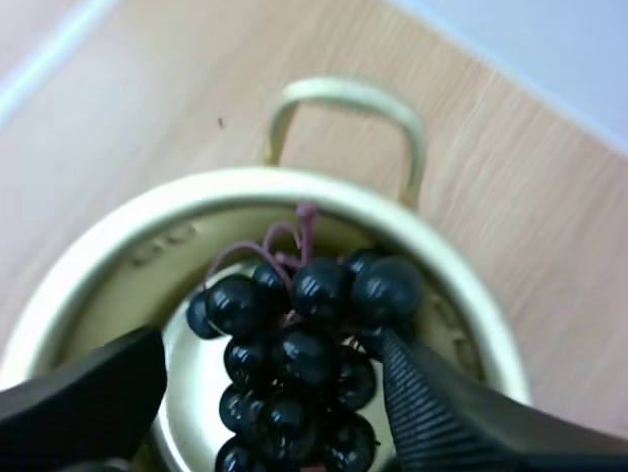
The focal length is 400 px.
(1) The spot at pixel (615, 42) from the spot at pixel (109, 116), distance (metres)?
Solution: My estimate is 0.329 metres.
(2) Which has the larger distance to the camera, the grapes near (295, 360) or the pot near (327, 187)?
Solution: The pot is the more distant one.
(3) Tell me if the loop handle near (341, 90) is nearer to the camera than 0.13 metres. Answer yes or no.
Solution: No.
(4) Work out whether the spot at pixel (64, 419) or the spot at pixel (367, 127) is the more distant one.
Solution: That's the spot at pixel (367, 127).
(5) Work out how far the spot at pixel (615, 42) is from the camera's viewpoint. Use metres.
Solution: About 0.253 metres from the camera.
